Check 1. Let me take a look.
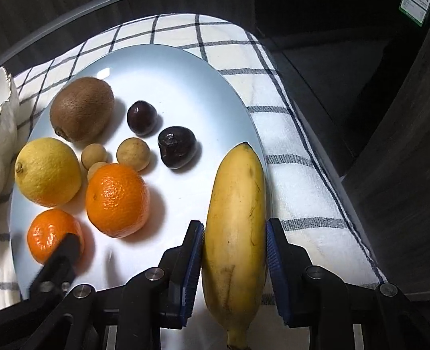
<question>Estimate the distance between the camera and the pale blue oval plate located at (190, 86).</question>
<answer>I'd estimate 21.6 centimeters.</answer>
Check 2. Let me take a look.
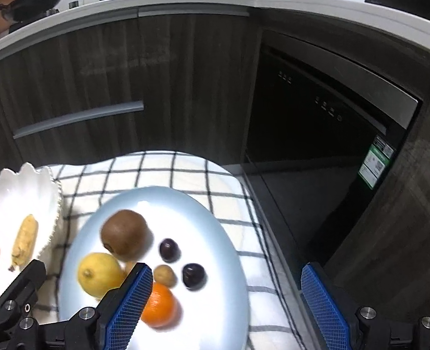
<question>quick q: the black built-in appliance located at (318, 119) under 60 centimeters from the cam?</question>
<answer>Yep.</answer>
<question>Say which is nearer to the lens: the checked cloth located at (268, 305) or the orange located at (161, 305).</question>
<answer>The orange is closer.</answer>
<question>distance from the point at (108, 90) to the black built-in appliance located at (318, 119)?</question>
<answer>~68.4 centimeters</answer>
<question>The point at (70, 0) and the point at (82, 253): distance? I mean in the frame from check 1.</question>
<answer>Looks like 77.7 centimeters.</answer>
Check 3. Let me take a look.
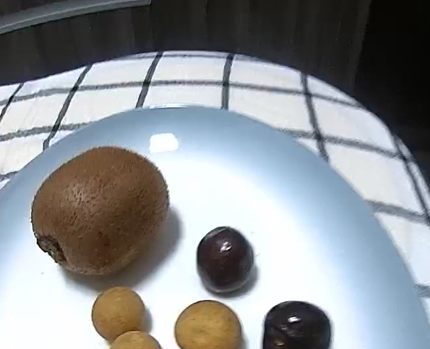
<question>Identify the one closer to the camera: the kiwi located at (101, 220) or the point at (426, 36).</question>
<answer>The kiwi located at (101, 220).</answer>
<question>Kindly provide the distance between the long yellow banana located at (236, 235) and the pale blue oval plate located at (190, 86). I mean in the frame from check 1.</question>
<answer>Approximately 15.8 centimeters.</answer>
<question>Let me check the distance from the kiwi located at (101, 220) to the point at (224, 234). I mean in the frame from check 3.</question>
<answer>Estimated: 5.3 centimeters.</answer>
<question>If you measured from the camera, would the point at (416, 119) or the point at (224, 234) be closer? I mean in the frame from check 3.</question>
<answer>The point at (224, 234), it seems.</answer>
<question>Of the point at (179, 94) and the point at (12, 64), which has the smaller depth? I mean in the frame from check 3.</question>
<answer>The point at (179, 94) is in front.</answer>
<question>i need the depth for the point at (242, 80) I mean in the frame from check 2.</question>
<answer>It's about 82.7 centimeters away.</answer>
